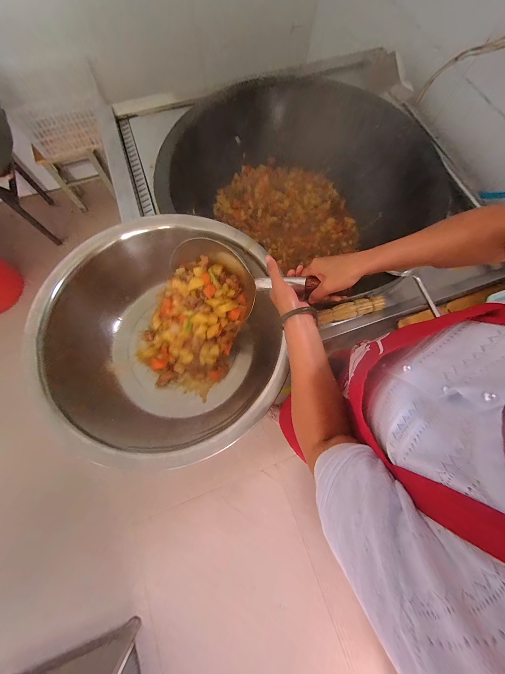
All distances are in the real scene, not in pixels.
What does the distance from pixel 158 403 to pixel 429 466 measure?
0.601 meters

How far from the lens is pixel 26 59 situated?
3.864 ft

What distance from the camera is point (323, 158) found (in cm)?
120.2

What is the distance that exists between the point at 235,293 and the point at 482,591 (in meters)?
0.543

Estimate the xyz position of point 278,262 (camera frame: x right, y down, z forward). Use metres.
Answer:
(0.115, -0.330, 1.031)

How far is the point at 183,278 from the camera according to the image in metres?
0.557

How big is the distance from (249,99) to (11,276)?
2.181 metres

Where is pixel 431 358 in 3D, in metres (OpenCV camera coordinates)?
(0.183, 0.022, 0.238)

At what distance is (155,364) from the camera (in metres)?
0.627

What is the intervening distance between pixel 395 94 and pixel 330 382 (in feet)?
4.671

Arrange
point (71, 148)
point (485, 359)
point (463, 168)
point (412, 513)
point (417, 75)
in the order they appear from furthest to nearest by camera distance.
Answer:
1. point (71, 148)
2. point (417, 75)
3. point (463, 168)
4. point (485, 359)
5. point (412, 513)

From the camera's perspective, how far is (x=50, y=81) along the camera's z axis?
1.260m

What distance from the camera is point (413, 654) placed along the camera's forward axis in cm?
13.0

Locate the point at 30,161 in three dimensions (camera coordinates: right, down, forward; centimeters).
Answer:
(-155.5, -122.3, 160.6)

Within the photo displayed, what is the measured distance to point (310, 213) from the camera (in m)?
1.115

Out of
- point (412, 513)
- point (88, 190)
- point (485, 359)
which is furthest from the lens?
point (88, 190)

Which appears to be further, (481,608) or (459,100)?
(459,100)

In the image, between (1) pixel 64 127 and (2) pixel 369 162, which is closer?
(2) pixel 369 162

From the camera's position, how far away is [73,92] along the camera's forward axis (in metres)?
1.332

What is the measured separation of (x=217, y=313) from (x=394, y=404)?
416mm

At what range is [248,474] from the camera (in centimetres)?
132.9

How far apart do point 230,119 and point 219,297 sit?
3.466ft
